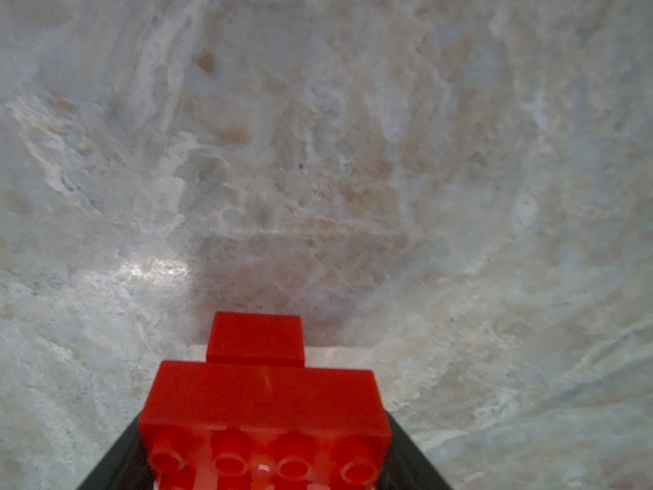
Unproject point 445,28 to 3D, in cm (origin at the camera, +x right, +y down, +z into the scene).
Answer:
(2.8, -4.9, 8.3)

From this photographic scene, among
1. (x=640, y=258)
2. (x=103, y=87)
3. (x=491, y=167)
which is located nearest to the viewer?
(x=103, y=87)

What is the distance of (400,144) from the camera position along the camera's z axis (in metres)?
0.094

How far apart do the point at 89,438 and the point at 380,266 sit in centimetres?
15.6

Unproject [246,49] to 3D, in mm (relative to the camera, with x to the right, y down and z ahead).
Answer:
(-20, -46, 76)

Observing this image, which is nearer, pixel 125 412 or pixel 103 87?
pixel 103 87

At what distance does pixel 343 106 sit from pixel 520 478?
0.200 metres

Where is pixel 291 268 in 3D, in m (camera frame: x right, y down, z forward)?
(-0.013, 0.007, 0.107)

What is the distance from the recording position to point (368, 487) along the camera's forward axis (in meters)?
0.087

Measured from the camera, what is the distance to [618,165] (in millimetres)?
108

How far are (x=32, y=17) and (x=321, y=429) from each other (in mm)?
117

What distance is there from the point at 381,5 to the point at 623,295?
127mm

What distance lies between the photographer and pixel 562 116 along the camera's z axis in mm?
98

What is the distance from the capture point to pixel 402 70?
0.086 m

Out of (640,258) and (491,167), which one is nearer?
(491,167)

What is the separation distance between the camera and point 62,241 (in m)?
0.089

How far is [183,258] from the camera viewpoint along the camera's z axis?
0.323 feet

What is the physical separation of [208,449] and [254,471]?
0.014m

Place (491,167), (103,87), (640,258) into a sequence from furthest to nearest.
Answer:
(640,258) > (491,167) > (103,87)

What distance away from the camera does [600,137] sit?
10.3 centimetres

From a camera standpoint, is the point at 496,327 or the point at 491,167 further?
the point at 496,327

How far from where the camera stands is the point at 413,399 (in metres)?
0.145

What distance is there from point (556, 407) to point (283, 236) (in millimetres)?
145
